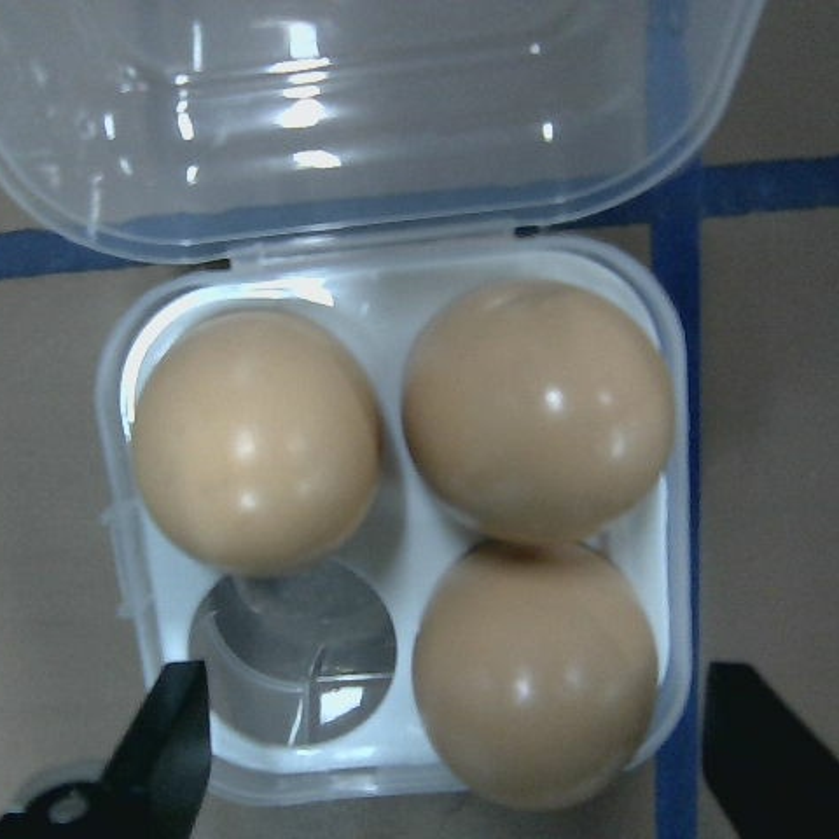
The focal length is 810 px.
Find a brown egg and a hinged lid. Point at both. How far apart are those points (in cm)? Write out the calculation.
Brown egg: pixel (535, 665), depth: about 12.8 cm
Hinged lid: pixel (159, 130), depth: about 16.6 cm
Difference in the image plane: about 12.0 cm
Depth difference = 16.6 - 12.8 = 3.8 cm
Total distance = sqrt(difference in the image plane^2 + depth difference^2) = sqrt(12.0^2 + 3.8^2) = 12.6 cm
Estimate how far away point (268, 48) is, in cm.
16.2
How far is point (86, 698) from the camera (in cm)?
19.5
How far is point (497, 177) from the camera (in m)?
0.166
